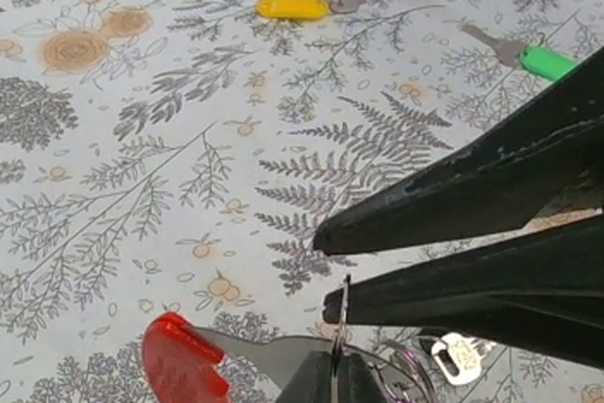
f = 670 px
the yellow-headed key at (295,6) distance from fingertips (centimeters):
36.3
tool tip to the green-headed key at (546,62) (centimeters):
35.9
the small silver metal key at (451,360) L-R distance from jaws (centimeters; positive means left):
-5.4
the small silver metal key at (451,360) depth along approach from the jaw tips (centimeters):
9.5
